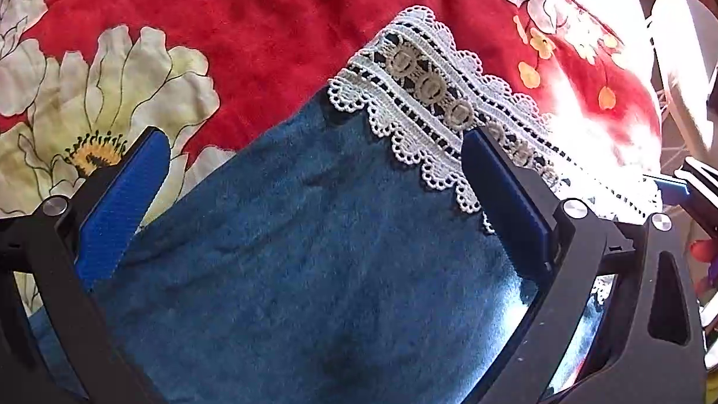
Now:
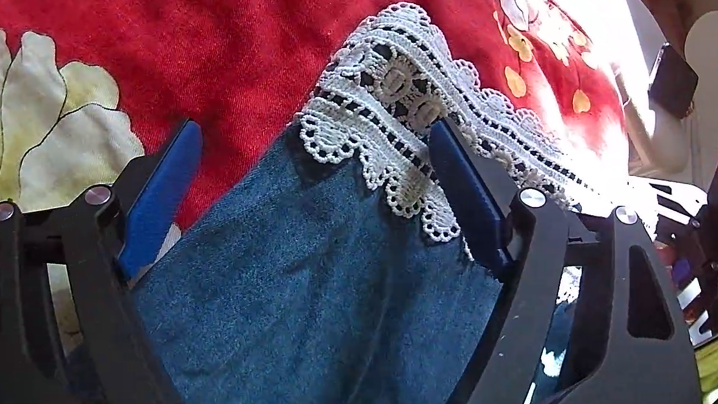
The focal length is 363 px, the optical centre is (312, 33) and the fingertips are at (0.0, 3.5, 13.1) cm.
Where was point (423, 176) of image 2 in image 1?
[424, 134]
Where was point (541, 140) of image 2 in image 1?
[535, 120]
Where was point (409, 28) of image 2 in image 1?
[416, 23]
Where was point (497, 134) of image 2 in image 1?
[493, 110]
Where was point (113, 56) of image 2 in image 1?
[207, 42]
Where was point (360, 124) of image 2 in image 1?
[371, 87]
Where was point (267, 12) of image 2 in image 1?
[318, 15]
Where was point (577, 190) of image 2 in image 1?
[566, 166]
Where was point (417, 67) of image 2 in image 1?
[419, 51]
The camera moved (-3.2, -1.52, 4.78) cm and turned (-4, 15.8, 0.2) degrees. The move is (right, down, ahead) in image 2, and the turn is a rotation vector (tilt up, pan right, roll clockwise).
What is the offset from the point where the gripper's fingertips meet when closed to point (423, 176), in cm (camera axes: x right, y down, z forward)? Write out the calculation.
In image 1: (424, 134)
Lens distortion: large, but it mostly cancels out here
Without the rotation = (424, 134) rotated by (4, -15.8, -0.2) degrees = (320, 103)
Disparity in x = 320 − 423 = -103 px
Pixels from centre = 320 − 312 = 8 px
Depth = (focal length × move right − pixels from centre × move ahead) ÷ disparity = (363 × (-3.2) − 8 × 4.78) ÷ (-103) = (-1161.6 − 38.24) ÷ (-103) = -1199.84 ÷ (-103) = 11.6 cm
Right of the camera ≈ 3.9 cm
Down from the camera ≈ 5.0 cm
From the fingertips = (right, down, depth) − fingertips = (3.9, 5.0, 11.6) − (0.0, 3.5, 13.1) = (3.9, 1.5, -1.5) cm
Between the fingers? maybe
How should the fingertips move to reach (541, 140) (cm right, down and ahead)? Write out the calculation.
In image 1: (535, 120)
Lens distortion: large, but it mostly cancels out here
Without the rotation = (535, 120) rotated by (4, -15.8, -0.2) degrees = (413, 85)
Disparity in x = 413 − 541 = -128 px
Pixels from centre = 413 − 312 = 101 px
Depth = (focal length × move right − pixels from centre × move ahead) ÷ disparity = (363 × (-3.2) − 101 × 4.78) ÷ (-128) = (-1161.6 − 482.78) ÷ (-128) = -1644.38 ÷ (-128) = 12.8 cm
Right of the camera ≈ 9.8 cm
Down from the camera ≈ 4.6 cm
From the fingertips = (right, down, depth) − fingertips = (9.8, 4.6, 12.8) − (0.0, 3.5, 13.1) = (9.8, 1.1, -0.3) cm
Between the fingers? no
